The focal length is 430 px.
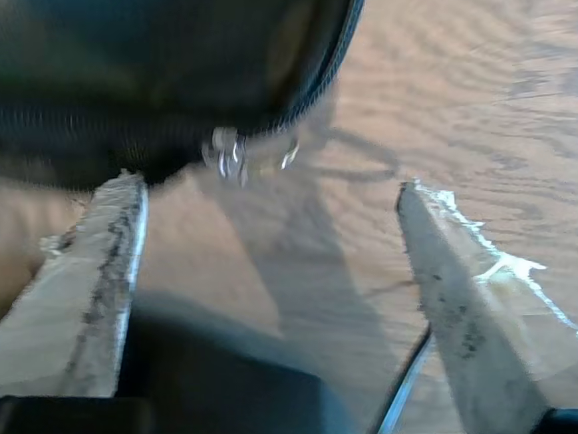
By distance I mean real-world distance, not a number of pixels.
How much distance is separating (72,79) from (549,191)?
1.085 feet

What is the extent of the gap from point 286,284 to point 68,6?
0.279 m

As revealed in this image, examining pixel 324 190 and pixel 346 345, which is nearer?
pixel 324 190

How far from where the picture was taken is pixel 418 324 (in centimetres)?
44.3

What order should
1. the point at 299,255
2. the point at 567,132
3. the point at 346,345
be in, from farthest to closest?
1. the point at 346,345
2. the point at 299,255
3. the point at 567,132

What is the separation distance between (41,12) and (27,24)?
1.3 cm

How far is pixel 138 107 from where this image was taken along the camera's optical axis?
24.7 centimetres

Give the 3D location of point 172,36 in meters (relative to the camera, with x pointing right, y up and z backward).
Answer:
(-0.065, 0.101, -0.235)

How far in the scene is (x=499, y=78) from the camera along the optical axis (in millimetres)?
265

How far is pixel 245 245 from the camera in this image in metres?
0.364

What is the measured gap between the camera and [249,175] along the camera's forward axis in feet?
1.023

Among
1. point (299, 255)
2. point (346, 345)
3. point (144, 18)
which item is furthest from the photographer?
point (346, 345)

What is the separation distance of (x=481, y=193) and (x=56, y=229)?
13.37 inches

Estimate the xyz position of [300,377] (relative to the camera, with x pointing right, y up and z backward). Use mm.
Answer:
(13, -189, -510)

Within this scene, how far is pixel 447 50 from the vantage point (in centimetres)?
25.3

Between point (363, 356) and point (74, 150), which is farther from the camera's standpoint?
point (363, 356)

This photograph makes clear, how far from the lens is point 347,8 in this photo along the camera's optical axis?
22.7 cm

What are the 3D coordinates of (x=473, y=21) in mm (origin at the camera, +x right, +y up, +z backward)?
(98, 104, -242)

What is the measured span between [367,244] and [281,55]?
0.604 ft

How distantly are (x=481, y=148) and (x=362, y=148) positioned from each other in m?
0.078

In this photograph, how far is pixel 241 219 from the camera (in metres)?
0.342

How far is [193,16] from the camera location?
23.1cm

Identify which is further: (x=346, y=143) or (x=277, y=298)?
(x=277, y=298)
